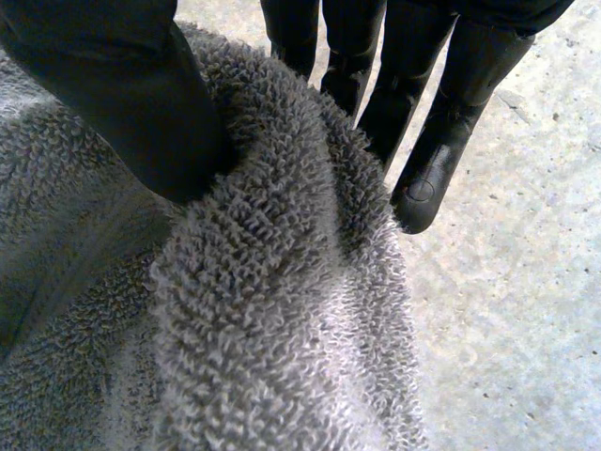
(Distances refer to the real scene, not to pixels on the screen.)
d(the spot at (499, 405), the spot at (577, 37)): 606mm
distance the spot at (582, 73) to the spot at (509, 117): 117mm
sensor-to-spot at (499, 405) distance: 623mm
